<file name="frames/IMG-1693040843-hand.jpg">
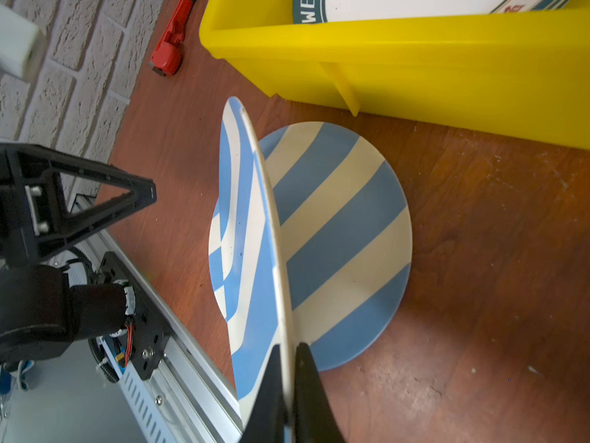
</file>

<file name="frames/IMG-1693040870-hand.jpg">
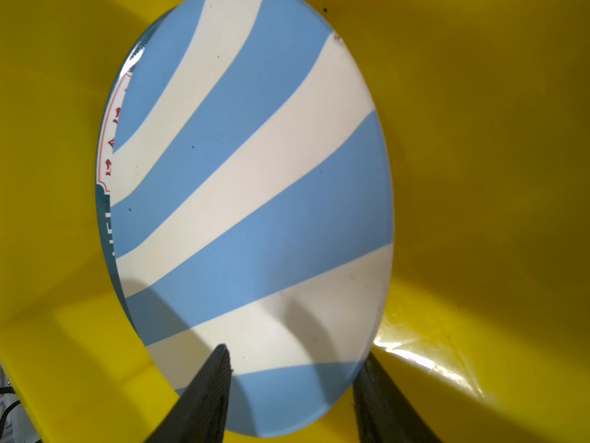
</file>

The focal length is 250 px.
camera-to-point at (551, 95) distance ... 9.1 centimetres
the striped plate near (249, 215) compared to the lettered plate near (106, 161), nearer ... the striped plate
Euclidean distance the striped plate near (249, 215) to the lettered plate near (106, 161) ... 14.2 centimetres
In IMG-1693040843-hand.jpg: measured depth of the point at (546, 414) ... 13.8 centimetres
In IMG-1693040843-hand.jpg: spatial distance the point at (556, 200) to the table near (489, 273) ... 5.3 centimetres
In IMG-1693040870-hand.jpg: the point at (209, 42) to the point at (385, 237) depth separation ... 3.9 centimetres
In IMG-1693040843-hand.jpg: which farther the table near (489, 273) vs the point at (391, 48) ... the table near (489, 273)
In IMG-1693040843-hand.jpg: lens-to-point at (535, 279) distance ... 14.7 centimetres
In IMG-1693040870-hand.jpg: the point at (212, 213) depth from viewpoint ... 12.5 centimetres
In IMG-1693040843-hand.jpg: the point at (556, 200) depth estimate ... 14.6 centimetres
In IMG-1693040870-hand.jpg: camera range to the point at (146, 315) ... 16.6 centimetres
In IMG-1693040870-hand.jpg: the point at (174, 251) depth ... 14.7 centimetres
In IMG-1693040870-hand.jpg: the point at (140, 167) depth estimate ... 16.0 centimetres
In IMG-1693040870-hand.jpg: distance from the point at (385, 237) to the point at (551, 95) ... 8.4 centimetres
